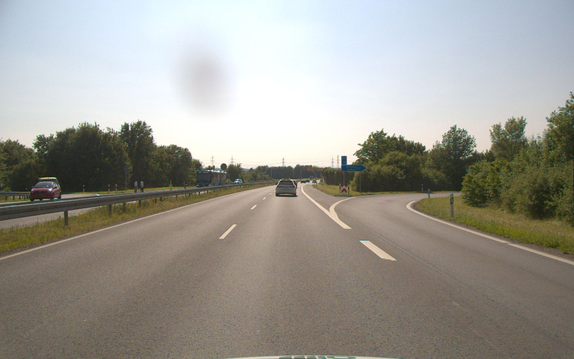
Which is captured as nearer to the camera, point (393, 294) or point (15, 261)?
point (393, 294)

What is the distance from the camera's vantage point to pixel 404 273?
8035 millimetres

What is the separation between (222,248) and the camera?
1062cm

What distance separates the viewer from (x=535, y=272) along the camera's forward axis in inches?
335

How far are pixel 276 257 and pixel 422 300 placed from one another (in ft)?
12.7

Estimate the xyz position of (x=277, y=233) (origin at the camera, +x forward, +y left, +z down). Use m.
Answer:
(13.88, 0.39, 1.55)

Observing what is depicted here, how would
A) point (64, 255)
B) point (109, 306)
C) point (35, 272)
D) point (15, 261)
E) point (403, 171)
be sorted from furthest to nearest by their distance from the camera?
point (403, 171) > point (64, 255) > point (15, 261) > point (35, 272) > point (109, 306)

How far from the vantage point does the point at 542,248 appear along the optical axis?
1162cm

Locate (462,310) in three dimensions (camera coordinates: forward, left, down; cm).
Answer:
(582, -206, 154)

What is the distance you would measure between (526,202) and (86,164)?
6639 centimetres

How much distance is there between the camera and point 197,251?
401 inches

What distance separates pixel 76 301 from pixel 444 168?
76.3 metres

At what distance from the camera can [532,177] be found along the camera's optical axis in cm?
2560

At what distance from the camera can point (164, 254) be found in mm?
9888

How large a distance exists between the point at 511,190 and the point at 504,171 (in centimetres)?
547

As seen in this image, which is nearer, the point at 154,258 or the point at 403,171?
the point at 154,258

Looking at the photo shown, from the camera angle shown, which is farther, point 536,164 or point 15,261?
point 536,164

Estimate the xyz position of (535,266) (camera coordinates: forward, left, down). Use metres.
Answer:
(9.06, -4.57, 1.60)

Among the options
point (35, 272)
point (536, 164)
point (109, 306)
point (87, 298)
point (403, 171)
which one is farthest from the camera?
point (403, 171)

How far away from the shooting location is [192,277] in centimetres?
748

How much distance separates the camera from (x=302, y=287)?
272 inches

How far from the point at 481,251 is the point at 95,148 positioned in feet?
240

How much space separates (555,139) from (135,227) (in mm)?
22279
